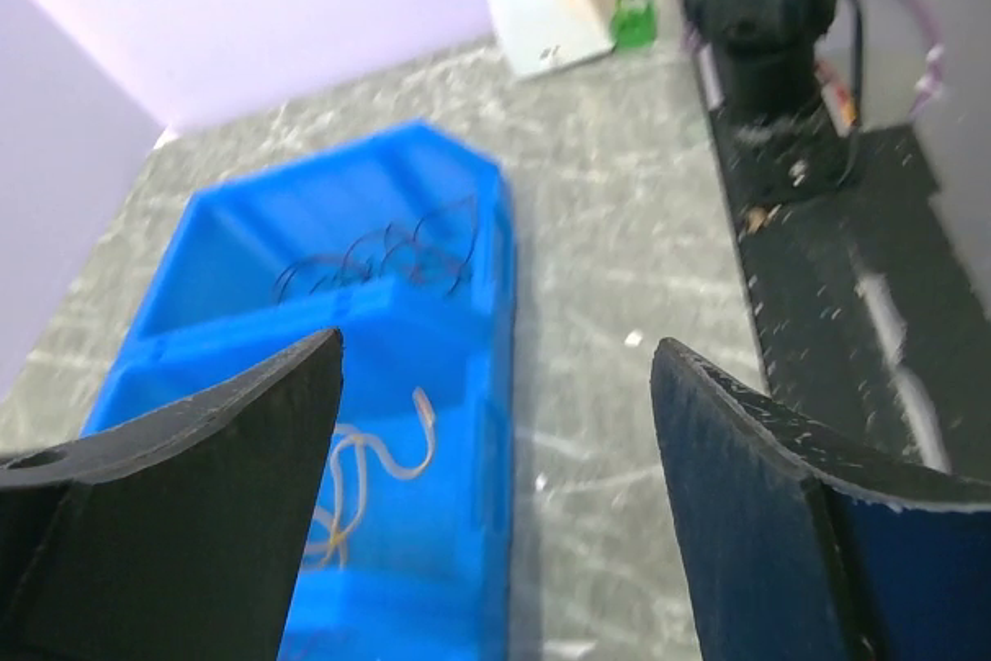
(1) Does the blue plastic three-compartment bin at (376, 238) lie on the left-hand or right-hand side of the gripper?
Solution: left
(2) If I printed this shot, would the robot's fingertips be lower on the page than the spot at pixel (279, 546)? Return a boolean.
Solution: false
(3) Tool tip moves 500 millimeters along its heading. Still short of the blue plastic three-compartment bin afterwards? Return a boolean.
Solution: false
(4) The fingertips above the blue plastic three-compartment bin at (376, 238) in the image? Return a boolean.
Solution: false
